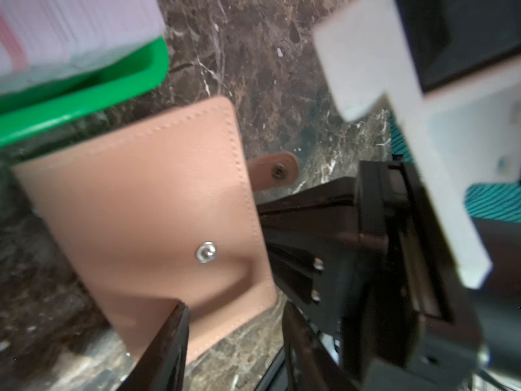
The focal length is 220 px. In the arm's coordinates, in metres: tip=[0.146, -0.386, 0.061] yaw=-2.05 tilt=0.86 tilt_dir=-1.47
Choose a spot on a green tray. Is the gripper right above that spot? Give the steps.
Green tray: pixel (6, 118)
Going straight down, the gripper lands at: (227, 310)
Gap right in the image ~ -0.067 m
Gap up in the image ~ 0.068 m
Image right, in the arm's axes = (cos(yaw), sin(yaw)) = (cos(-2.05), sin(-2.05)) = (-0.461, -0.887)
Image up, in the arm's axes = (-sin(yaw), cos(yaw)) = (0.887, -0.461)
Move = gap right * image right + gap up * image up = -0.067 * (-0.461, -0.887) + 0.068 * (0.887, -0.461) = (0.091, 0.028) m
Target = tip + move = (0.146, -0.386) + (0.091, 0.028) = (0.237, -0.358) m
Distance to move = sqrt(0.091**2 + 0.028**2) = 0.095 m
Lined up (within 0.02 m)? 0.095 >= 0.02, so no
